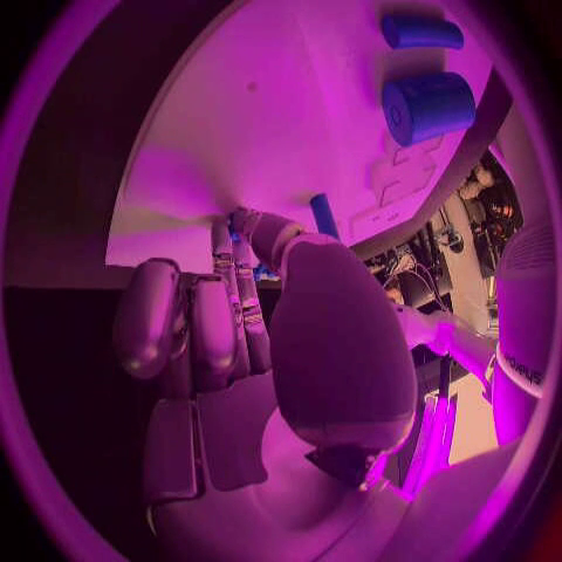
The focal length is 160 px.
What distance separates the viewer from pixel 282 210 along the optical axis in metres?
0.144

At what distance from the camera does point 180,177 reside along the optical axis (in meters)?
0.074

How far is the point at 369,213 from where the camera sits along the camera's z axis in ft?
0.649

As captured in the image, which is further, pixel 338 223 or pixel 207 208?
pixel 338 223

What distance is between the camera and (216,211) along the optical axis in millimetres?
114

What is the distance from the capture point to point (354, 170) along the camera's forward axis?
120 mm

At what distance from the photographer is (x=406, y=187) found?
5.02 inches

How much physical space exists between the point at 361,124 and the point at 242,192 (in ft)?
0.305

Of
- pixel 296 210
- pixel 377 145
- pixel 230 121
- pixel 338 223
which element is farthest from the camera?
pixel 338 223

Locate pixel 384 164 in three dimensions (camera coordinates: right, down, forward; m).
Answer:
(0.100, -0.087, 0.113)

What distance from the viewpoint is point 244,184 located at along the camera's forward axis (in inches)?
3.98

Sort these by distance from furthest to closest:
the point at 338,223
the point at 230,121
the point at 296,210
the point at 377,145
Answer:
the point at 338,223, the point at 296,210, the point at 377,145, the point at 230,121

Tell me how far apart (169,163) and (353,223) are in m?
0.231

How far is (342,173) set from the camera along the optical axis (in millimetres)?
122

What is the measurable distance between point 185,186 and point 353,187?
154 millimetres

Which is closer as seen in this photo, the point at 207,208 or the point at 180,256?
the point at 207,208

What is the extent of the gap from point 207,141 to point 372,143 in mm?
119

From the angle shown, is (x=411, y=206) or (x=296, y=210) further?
(x=411, y=206)

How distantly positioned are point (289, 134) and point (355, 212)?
158 mm

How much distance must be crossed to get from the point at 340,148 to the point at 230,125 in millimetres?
79

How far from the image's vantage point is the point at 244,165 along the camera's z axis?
8.7 cm

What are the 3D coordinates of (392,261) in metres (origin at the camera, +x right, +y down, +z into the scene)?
(1.095, -0.139, 1.266)

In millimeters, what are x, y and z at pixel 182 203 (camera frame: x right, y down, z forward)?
(-65, -42, 91)
